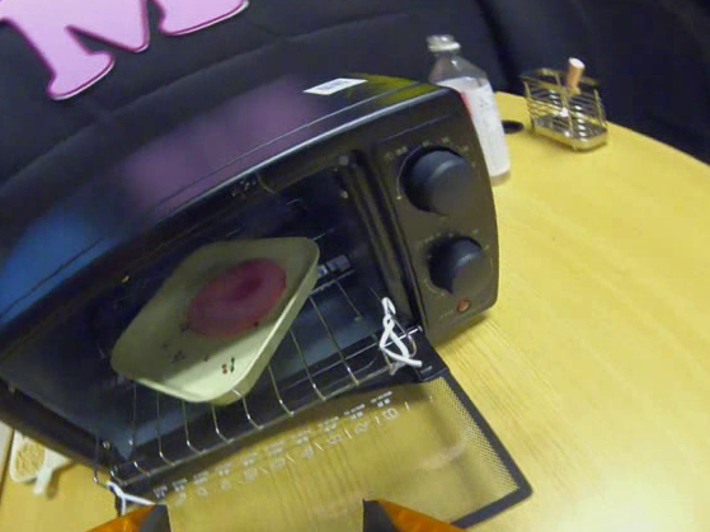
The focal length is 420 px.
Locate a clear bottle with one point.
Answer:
(473, 103)

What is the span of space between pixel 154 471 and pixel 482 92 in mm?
459

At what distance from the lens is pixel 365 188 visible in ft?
0.607

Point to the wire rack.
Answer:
(310,361)

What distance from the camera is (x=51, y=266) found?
174mm

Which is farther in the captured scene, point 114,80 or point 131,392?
point 114,80

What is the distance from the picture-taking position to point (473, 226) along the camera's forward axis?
0.728 ft

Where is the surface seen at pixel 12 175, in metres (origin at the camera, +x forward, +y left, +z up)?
(0.470, 0.502, 0.197)

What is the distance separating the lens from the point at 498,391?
0.829 ft

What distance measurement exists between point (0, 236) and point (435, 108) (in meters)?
0.664

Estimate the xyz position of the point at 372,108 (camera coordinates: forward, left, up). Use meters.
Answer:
(0.177, -0.012, 0.082)

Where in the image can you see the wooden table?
(653, 354)

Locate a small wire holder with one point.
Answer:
[564, 107]

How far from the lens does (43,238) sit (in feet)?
0.755

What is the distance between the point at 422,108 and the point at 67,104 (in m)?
0.582

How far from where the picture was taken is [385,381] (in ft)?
0.821

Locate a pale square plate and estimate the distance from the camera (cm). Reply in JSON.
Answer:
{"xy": [215, 319], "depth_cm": 25.4}

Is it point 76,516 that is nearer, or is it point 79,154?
point 76,516

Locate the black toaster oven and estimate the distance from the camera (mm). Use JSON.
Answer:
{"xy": [247, 189], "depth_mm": 163}

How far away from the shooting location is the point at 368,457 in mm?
238

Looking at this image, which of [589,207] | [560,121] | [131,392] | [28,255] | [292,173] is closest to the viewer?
[292,173]

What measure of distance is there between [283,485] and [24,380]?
0.606 feet

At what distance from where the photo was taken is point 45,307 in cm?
14.8
